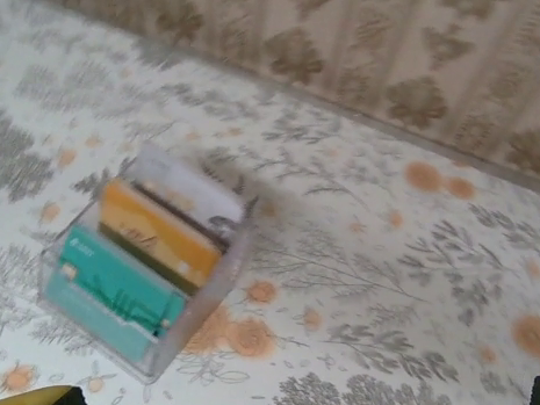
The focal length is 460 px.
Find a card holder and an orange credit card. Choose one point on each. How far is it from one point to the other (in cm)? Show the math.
Card holder: at (137, 316), depth ≈ 29.1 cm
Orange credit card: at (153, 234), depth ≈ 30.9 cm
Gap in the image plane ≈ 5.2 cm
Depth gap = 30.9 − 29.1 = 1.8 cm
Distance = √(gap in the image plane² + depth gap²) = √(5.2² + 1.8²) = 5.5 cm
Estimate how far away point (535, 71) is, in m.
0.42
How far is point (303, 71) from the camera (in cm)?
50.1
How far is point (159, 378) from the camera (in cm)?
31.3
